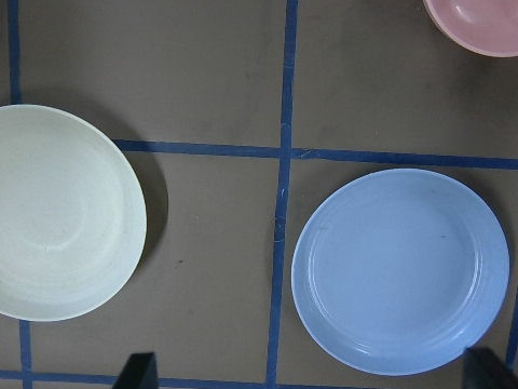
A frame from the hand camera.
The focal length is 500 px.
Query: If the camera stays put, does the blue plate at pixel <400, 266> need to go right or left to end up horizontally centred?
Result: left
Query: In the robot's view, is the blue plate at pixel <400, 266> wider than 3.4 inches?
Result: yes
